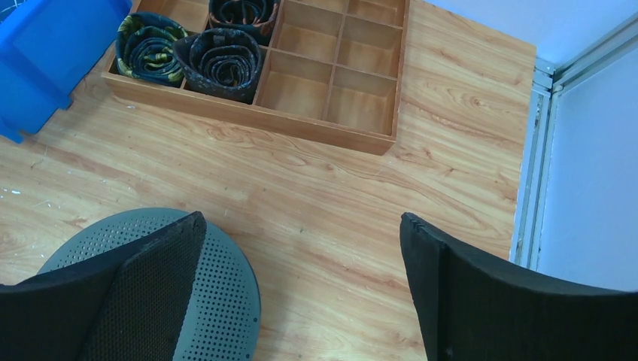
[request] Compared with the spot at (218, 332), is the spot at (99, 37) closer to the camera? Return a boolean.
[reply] false
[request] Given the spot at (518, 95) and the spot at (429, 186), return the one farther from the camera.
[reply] spot at (518, 95)
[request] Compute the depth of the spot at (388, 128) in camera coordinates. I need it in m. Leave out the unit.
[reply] 0.41
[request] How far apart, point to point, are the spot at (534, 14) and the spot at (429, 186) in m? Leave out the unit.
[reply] 0.33
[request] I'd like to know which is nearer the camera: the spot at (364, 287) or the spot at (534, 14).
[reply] spot at (364, 287)
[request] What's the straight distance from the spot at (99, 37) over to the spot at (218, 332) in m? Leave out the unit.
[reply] 0.38
